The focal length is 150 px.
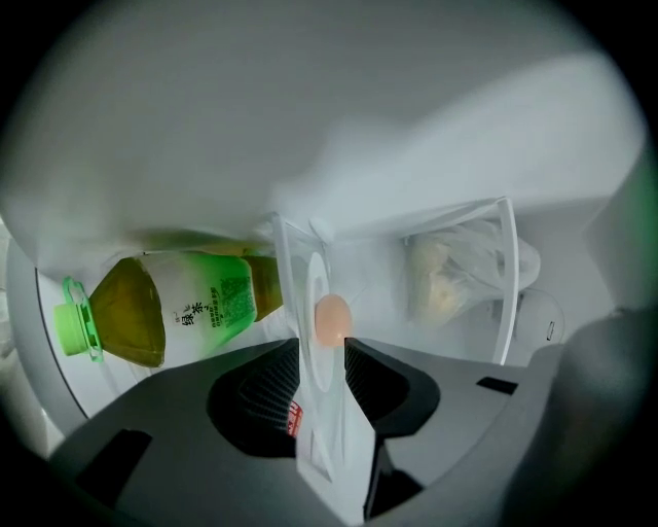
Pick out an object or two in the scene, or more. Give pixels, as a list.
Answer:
- plate [321, 275]

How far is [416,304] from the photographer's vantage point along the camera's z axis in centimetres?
34.2

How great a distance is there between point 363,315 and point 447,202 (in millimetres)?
335

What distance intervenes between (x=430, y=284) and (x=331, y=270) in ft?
0.74

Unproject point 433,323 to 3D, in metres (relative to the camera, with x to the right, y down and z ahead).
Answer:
(0.237, 0.134, 0.289)

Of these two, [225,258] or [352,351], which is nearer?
[352,351]

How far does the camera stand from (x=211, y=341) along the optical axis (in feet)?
0.31

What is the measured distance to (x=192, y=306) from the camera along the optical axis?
83 mm

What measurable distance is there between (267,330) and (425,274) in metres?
0.38

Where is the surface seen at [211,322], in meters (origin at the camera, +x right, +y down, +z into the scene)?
(-0.085, 0.044, 0.096)

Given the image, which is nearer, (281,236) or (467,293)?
(281,236)

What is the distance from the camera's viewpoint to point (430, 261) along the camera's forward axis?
27.7 centimetres

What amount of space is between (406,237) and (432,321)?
0.20m

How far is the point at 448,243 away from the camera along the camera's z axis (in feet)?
0.80

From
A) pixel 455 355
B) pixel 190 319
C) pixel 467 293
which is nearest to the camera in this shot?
pixel 190 319

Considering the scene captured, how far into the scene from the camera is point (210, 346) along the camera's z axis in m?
0.09

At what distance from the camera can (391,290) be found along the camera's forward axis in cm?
37.8

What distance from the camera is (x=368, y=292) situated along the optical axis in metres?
0.39
